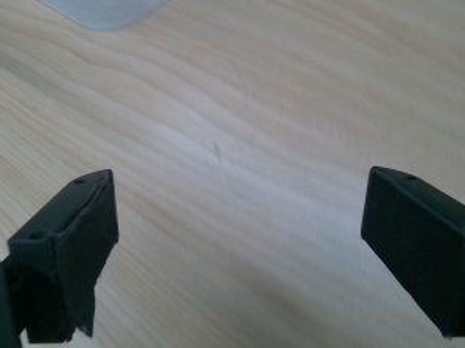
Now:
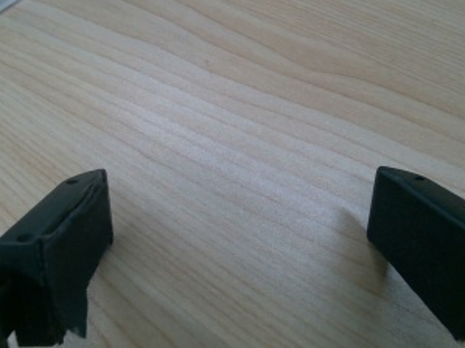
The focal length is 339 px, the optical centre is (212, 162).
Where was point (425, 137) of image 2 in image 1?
hidden
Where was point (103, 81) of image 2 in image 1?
[129, 160]
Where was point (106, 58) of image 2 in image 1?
[131, 138]
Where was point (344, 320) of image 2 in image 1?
out of view
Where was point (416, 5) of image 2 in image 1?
[395, 92]
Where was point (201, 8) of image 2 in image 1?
[211, 91]
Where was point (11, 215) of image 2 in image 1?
hidden
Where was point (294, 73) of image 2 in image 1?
[286, 157]
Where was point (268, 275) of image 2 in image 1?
[255, 336]
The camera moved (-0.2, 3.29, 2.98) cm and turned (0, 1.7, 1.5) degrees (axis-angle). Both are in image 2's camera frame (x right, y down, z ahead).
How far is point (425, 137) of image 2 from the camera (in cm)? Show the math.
Same point in image 1: hidden, so can't triangulate
Depth by eye ≈ 12.3 cm
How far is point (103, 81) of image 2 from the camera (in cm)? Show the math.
Same point in image 1: (129, 160)
Lens distortion: small
Corrected for the turn = (129, 160) rotated by (0, -1.7, -1.5) degrees = (118, 162)
Disparity in y = 162 − 81 = 81 px
Pixels from centre = 162 − 162 = 0 px
Depth = (focal length × move down − pixels from centre × move ahead) / disparity = (339 × 3.29 − 0 × 2.98) / 81 = (1115.31 − 0) / 81 = 1115.31 / 81 = 13.8 cm
